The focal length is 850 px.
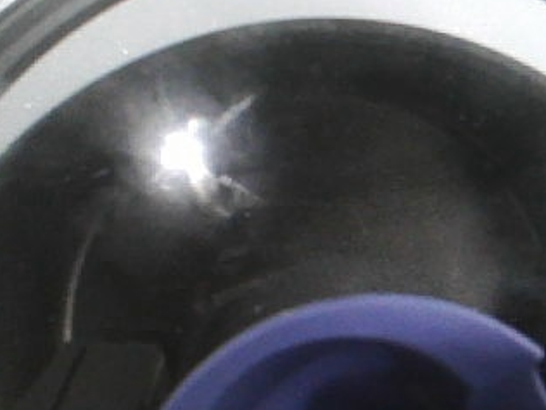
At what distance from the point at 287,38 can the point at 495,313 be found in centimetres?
8.1

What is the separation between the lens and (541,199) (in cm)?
20.0

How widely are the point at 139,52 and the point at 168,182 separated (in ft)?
0.158

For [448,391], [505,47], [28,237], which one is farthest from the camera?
[505,47]

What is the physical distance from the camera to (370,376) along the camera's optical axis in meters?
0.100

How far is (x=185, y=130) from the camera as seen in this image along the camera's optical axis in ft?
0.647

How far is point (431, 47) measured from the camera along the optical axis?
7.72 inches

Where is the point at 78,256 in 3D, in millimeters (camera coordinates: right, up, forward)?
(-43, -12, 197)

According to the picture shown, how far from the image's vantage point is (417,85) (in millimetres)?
200

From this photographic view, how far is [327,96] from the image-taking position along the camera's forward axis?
0.662ft

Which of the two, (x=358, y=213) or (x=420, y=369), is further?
(x=358, y=213)

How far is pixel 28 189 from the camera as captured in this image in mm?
191

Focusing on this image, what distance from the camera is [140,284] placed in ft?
0.651

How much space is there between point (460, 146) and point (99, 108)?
0.083 meters

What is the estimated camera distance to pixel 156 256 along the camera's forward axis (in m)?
0.199

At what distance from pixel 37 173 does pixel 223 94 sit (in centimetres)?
4.4

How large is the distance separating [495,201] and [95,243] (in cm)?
9.3

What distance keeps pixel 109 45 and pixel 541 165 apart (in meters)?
0.115

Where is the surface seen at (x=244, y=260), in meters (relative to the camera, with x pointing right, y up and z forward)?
(-0.007, -0.013, 0.200)

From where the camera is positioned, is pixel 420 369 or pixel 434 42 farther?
pixel 434 42

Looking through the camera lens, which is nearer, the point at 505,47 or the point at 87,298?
the point at 87,298

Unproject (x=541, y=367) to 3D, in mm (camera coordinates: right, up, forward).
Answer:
(63, -38, 195)

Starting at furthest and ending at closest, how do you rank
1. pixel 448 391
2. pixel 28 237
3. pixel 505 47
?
pixel 505 47 → pixel 28 237 → pixel 448 391
